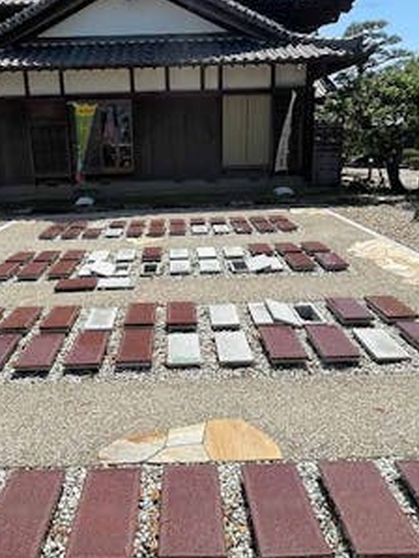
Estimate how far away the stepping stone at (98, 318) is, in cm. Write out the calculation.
Edge pixels: (85, 318), (116, 318)
True span ≈ 32.2 cm
Span in the image = 116 - 85 = 31 px
Focal length ≈ 430 px
Depth = focal length * true span / span in the image = 430 * 32.2 / 31 = 446.6 cm
